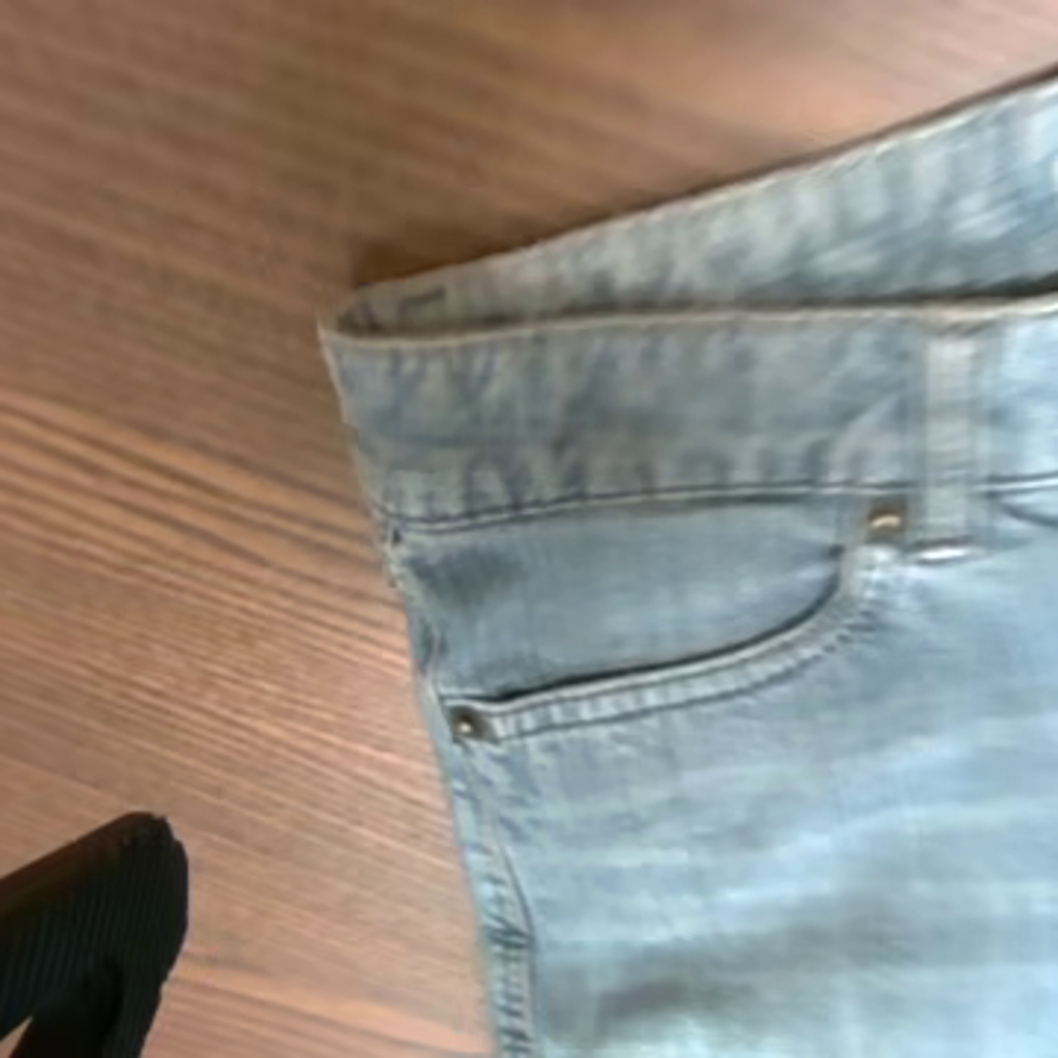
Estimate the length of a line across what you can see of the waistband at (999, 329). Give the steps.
True size ≈ 7.6 cm
Edge pixels: (930, 122), (1048, 473)
Size in pixels = √((1048 − 930)² + (473 − 122)²) = 370 px
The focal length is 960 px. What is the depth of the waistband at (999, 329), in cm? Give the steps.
Distance = focal length × true size / size in pixels = 960 × 7.6 / 370 = 19.7 cm
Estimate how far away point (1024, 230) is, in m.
0.184
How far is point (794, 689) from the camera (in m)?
0.232
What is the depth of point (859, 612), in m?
0.222
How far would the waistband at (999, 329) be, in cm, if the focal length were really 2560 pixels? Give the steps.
Distance = focal length × true size / size in pixels = 2560 × 7.6 / 370 = 52.6 cm
